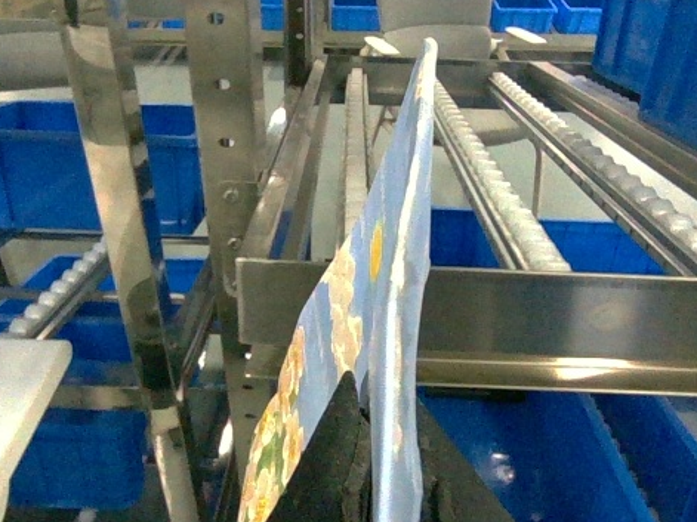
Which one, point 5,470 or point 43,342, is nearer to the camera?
point 5,470

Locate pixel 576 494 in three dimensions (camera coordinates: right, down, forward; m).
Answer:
(0.338, 0.348, 0.901)

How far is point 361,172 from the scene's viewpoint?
2.231 feet

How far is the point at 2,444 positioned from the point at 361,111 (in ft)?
2.228

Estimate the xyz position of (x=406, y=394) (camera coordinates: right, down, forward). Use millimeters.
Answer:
(8, 19, 85)

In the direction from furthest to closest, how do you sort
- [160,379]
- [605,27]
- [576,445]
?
1. [605,27]
2. [576,445]
3. [160,379]

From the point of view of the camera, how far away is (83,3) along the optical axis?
1.286 feet

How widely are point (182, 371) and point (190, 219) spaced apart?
0.388 m

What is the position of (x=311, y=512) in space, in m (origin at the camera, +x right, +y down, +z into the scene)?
(-0.004, 0.028, 0.067)

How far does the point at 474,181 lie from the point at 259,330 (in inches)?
14.80

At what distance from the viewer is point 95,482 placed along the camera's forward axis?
915 millimetres

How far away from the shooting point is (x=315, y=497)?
0.069m

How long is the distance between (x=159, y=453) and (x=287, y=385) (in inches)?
22.50

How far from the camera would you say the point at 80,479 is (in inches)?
35.78

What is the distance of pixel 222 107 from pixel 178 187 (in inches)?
19.85

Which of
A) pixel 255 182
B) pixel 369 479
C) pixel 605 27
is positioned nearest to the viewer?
pixel 369 479

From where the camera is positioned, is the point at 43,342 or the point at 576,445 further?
the point at 576,445

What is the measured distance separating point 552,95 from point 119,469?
3.203 ft

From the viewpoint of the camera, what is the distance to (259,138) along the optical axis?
49.7 centimetres

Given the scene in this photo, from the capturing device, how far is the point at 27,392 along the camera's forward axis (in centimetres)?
52.8

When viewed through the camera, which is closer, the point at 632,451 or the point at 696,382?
the point at 696,382

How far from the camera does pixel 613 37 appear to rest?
1082 millimetres

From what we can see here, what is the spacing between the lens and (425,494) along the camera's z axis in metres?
0.072
